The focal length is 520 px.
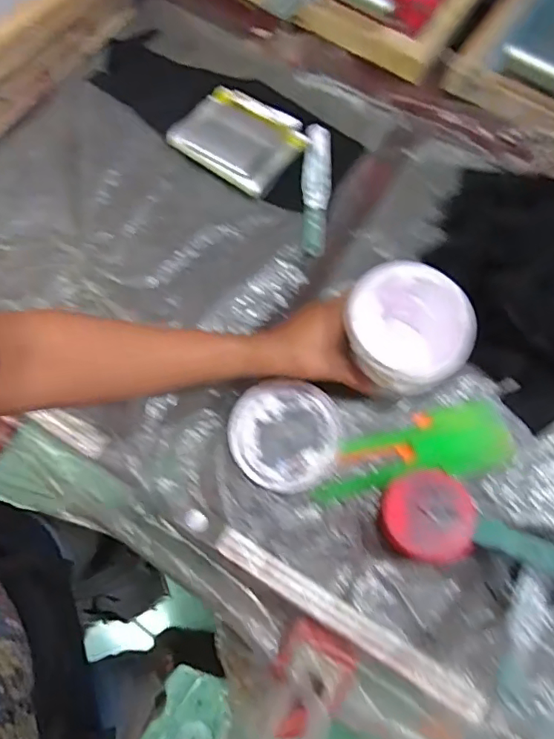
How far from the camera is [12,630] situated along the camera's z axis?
37.0cm

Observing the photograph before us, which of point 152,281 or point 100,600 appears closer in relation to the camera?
point 152,281

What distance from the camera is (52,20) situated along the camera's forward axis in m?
0.759

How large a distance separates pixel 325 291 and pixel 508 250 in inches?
9.47

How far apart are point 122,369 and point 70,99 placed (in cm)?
55.9

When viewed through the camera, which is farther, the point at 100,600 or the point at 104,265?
the point at 100,600

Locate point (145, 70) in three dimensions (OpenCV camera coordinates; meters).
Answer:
(-0.204, -0.465, 0.803)

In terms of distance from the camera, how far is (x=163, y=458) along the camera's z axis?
0.605m

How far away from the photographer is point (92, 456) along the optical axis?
0.627 metres

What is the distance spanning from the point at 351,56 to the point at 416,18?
10.7cm

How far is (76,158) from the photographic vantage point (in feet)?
2.384

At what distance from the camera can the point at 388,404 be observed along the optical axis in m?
0.643

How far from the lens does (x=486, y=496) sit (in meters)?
0.607

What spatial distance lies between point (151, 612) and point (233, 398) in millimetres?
1017

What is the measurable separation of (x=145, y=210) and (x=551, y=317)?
55.0 centimetres

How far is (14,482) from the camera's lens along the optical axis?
2.202ft

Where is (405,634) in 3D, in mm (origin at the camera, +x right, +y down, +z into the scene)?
(140, 287, 561)

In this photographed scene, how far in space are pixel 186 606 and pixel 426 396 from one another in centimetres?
104.7

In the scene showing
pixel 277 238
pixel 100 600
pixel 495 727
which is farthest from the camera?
pixel 100 600

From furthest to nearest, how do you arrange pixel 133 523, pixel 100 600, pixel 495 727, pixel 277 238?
pixel 100 600, pixel 277 238, pixel 133 523, pixel 495 727

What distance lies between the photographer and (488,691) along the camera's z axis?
0.545m

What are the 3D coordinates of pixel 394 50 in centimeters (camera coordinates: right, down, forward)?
(17.3, -46.9, 76.1)

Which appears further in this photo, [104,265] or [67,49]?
[67,49]
